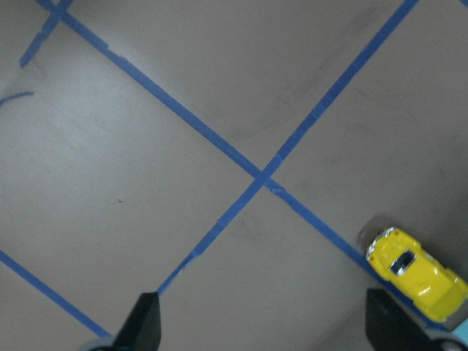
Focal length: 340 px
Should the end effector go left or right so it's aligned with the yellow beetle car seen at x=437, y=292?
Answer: right
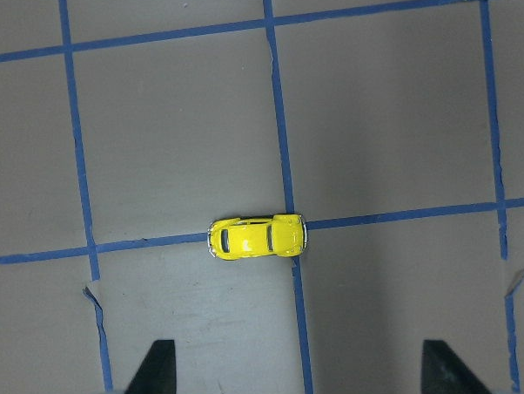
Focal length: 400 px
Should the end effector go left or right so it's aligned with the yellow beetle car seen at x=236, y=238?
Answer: left
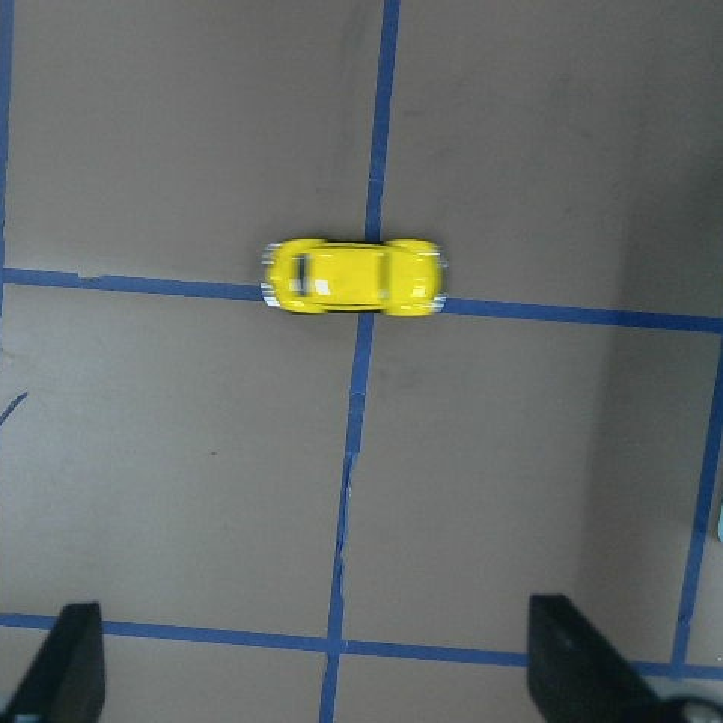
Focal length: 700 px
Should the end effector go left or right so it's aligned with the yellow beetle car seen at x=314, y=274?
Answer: right
